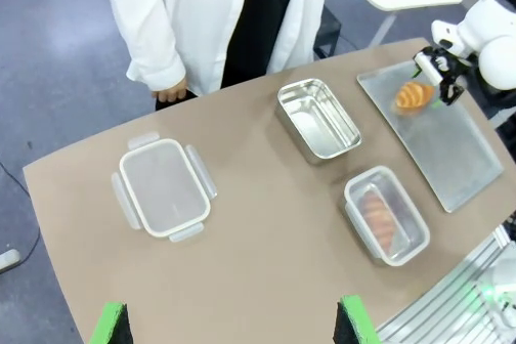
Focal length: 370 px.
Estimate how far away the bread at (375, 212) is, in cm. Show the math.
True size: about 11.3 cm
Opposite edges: (365, 194), (392, 241)
Apparent size = sqrt((392 - 365)^2 + (241 - 194)^2) = 54 px
Distance = focal length * true size / apparent size = 370 * 11.3 / 54 = 77.4 cm
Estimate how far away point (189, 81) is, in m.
0.841
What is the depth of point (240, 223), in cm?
69.5
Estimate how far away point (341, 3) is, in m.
2.288
